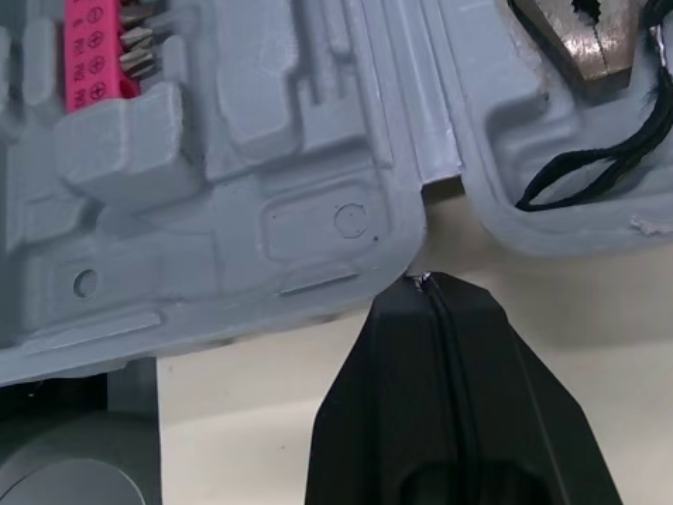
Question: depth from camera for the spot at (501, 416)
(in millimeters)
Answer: approximately 61 millimeters

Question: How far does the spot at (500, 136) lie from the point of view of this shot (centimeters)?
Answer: approximately 11.3 centimeters

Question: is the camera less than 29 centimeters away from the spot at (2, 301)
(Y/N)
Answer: Y

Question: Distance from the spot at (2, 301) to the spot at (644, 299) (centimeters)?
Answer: approximately 14.9 centimeters

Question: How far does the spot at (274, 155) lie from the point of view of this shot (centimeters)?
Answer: approximately 12.7 centimeters

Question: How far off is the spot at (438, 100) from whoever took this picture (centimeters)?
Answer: approximately 11.0 centimeters

